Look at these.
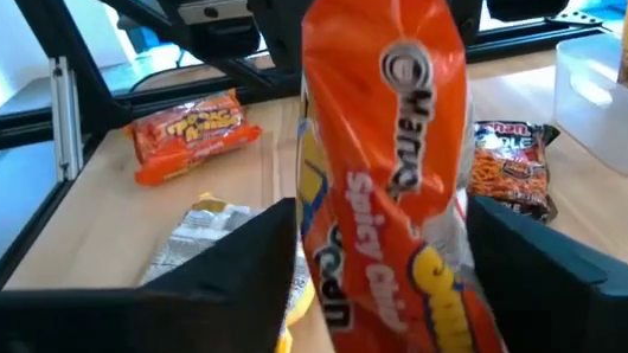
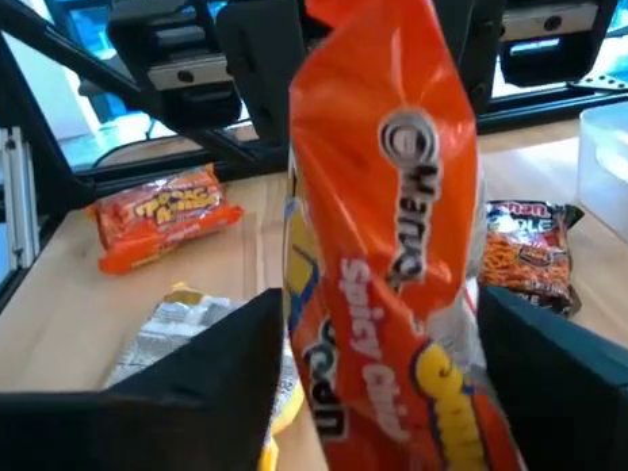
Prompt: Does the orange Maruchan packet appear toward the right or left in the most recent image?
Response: left

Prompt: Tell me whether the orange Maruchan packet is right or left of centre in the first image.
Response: left

